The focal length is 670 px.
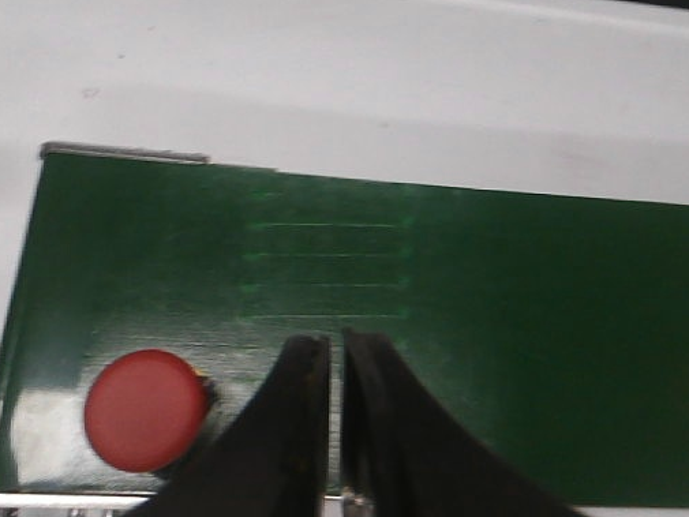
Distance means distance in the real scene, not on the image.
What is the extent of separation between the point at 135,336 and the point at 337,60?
22.4cm

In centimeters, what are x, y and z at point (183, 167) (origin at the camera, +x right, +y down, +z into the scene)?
(-7.7, -4.4, 31.7)

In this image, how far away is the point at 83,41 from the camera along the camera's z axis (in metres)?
0.40

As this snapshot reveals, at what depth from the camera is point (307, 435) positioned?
85 mm

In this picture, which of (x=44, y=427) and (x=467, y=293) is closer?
(x=44, y=427)

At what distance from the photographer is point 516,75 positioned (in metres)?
0.44

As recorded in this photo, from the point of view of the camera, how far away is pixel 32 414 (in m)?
0.28

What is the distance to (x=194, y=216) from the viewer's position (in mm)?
312

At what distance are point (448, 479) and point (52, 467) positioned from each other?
0.816 feet

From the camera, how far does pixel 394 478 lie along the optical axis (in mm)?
77

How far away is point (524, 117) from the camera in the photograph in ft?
1.41

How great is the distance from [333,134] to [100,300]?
0.585ft

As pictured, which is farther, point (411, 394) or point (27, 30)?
point (27, 30)

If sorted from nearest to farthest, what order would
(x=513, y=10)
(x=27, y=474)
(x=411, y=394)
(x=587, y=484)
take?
(x=411, y=394) → (x=27, y=474) → (x=587, y=484) → (x=513, y=10)

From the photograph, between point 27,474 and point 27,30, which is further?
point 27,30

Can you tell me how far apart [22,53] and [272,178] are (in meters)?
0.20

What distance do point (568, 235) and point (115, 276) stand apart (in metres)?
0.22

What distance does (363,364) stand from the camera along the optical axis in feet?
0.35

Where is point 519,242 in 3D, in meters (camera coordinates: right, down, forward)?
(0.085, -0.008, 0.329)

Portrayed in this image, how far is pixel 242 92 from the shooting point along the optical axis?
40.8 cm

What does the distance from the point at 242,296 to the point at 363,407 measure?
214mm

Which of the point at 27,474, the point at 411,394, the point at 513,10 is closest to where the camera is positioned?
the point at 411,394

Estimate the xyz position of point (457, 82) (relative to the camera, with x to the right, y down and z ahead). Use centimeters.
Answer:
(7.3, -11.4, 43.0)
